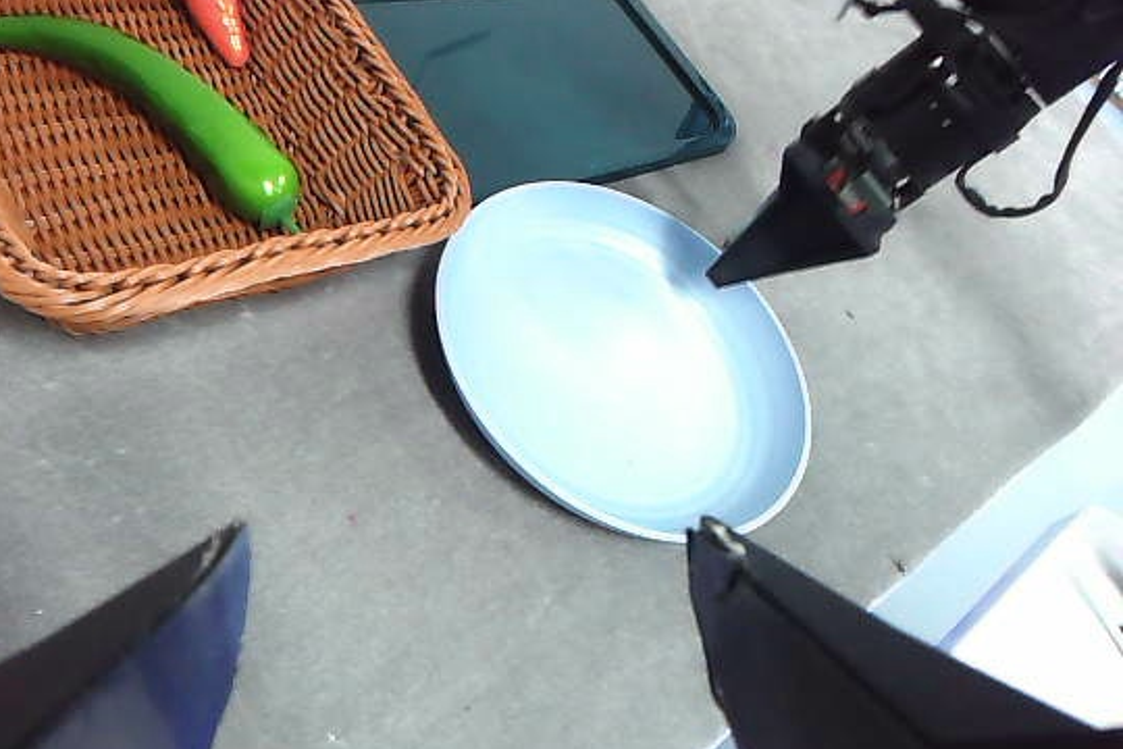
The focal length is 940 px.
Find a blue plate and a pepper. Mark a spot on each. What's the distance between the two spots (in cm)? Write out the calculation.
Blue plate: at (639, 390), depth: about 46.3 cm
Pepper: at (242, 167), depth: about 38.5 cm
Offset in the image plane: about 19.9 cm
Depth offset = 46.3 - 38.5 = 7.8 cm
Straight-line distance = sqrt(offset in the image plane^2 + depth offset^2) = sqrt(19.9^2 + 7.8^2) = 21.4 cm
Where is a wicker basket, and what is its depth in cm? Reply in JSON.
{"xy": [80, 213], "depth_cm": 37.9}
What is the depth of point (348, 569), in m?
0.356
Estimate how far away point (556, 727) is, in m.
0.355
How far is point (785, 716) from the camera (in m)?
0.101
